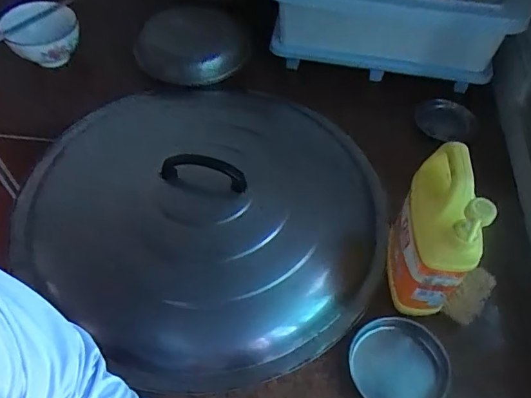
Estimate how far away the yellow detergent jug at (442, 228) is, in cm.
57.5
